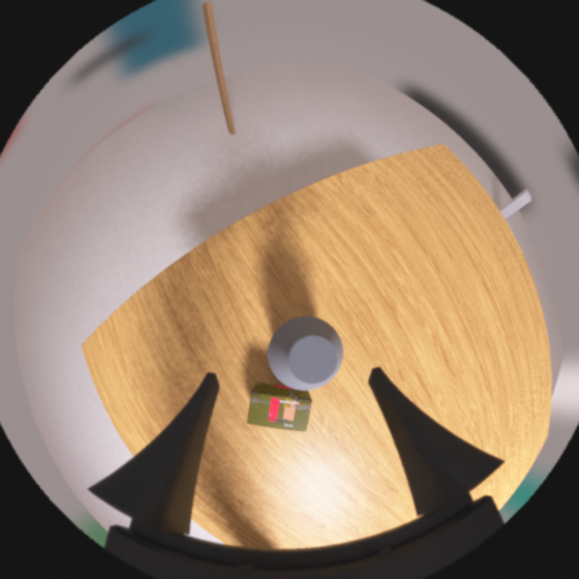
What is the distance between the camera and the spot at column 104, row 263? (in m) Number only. 1.185
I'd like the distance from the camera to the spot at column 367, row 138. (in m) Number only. 1.559
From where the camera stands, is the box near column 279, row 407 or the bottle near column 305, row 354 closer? bottle
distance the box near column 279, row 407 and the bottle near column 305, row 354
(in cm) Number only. 11.1
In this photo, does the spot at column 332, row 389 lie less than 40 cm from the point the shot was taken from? Yep.
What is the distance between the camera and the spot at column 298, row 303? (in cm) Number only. 25.4
